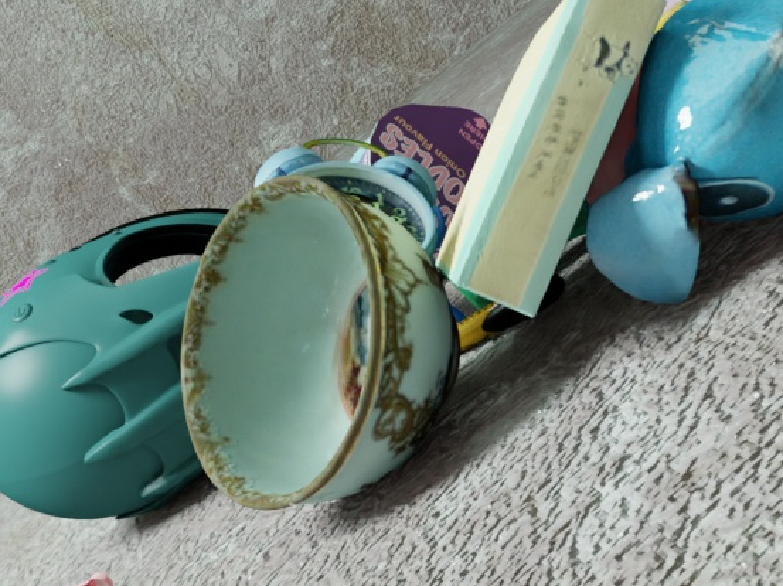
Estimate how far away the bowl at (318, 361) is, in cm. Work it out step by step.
Opposite edges: (306, 175), (306, 504)
Physical span ≈ 16.2 cm
Apparent span = 504 − 175 = 329 px
Focal length ≈ 1300 px
Distance = focal length × physical span / apparent span = 1300 × 16.2 / 329 = 64.0 cm
